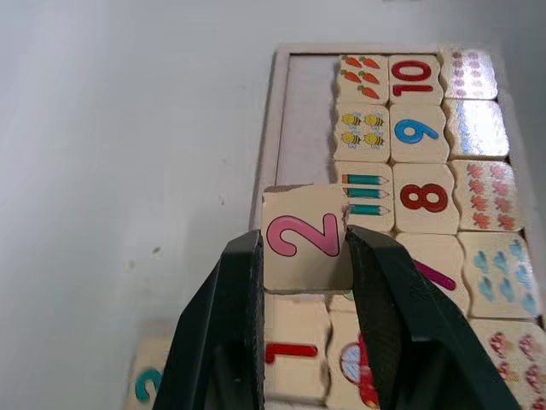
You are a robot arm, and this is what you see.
Between the point at [444, 107] and the point at [532, 360], which is further from where the shot was taken?
a. the point at [532, 360]
b. the point at [444, 107]
b
Between the point at [524, 244] and the point at [251, 251], which is further from where the shot was taken?
a. the point at [251, 251]
b. the point at [524, 244]
b
Between the point at [388, 88] and the point at [516, 391], which is further from where the shot was taken?
a. the point at [516, 391]
b. the point at [388, 88]
b
i need the depth for the point at [374, 67]
a. 0.192 m
b. 0.106 m
c. 0.058 m
a
